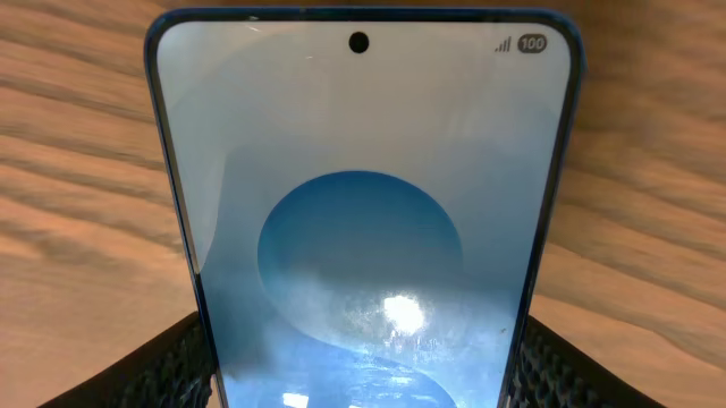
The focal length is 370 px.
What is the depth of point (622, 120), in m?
0.094
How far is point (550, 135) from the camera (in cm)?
6.8
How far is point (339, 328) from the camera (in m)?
0.087
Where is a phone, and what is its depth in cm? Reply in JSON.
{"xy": [364, 124], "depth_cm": 6.8}
